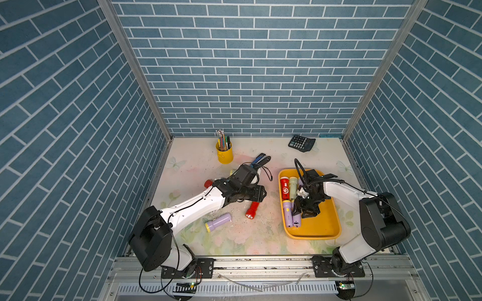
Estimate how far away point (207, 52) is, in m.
0.867
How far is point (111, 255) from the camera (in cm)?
74.9
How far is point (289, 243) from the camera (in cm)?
81.8
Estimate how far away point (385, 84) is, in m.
0.918
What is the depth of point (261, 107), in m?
1.108
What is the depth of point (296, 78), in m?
0.966
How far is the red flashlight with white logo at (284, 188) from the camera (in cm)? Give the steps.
True span ~ 12.4 cm
Edge pixels: (284, 177), (284, 200)
Span in pixels = 200 - 177 = 23 px
Focal length ~ 180 px
Depth = focal length * true span / span in pixels = 180 * 12.4 / 23 = 97.0 cm
